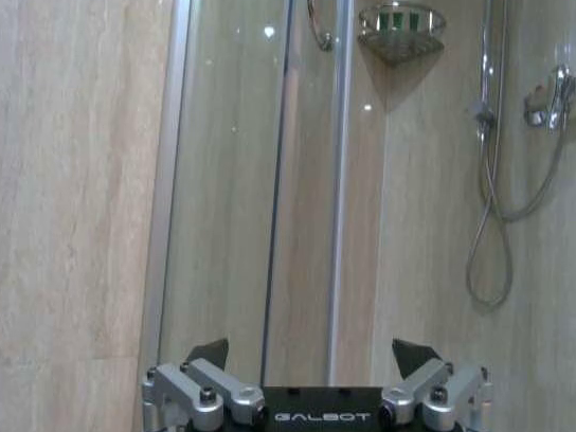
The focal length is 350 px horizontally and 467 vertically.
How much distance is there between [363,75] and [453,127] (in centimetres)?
32.8

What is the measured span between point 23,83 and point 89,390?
425mm

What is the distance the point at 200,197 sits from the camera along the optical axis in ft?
2.399

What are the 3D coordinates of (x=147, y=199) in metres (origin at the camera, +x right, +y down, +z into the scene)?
(-0.291, -0.025, 0.716)

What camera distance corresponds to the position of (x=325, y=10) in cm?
47.1

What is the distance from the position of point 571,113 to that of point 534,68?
0.473 ft

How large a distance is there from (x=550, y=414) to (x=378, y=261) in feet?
1.906

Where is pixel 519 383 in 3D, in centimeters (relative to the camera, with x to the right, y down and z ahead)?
(62.7, 34.1, 90.1)

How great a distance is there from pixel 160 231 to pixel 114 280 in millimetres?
111

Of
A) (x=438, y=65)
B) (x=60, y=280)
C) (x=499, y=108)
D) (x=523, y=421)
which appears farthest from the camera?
(x=438, y=65)

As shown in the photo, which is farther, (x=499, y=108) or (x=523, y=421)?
(x=499, y=108)

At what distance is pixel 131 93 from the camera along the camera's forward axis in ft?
2.297

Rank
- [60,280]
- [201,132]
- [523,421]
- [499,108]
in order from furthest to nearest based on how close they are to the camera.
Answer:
[499,108], [523,421], [201,132], [60,280]

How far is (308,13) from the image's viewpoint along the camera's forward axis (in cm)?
48.6

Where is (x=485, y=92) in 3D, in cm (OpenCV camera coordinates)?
(60.4, -28.3, 104.9)

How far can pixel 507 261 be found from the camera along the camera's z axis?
0.958 meters

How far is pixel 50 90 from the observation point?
616 mm

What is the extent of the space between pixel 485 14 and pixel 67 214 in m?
1.209

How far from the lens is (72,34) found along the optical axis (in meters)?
0.638

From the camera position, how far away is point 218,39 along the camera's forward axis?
768 millimetres

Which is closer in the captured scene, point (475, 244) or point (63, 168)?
point (63, 168)

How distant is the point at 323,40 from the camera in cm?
47.1

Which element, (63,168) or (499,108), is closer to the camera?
(63,168)
